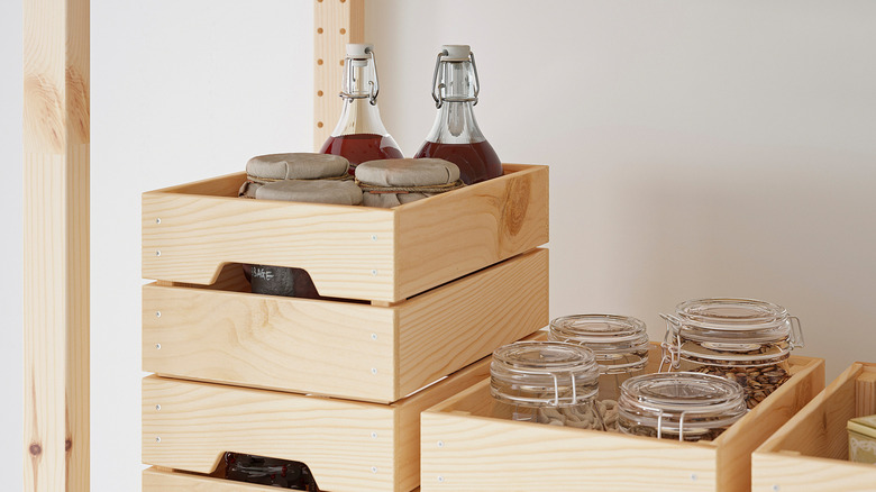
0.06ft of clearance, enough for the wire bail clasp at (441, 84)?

nope

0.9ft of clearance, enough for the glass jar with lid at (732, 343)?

yep

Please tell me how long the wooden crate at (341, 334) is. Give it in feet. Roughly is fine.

Estimated 1ft.

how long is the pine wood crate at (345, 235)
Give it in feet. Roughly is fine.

About 1ft, I think.

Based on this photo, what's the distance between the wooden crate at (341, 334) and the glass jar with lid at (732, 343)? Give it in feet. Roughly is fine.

About 1ft.

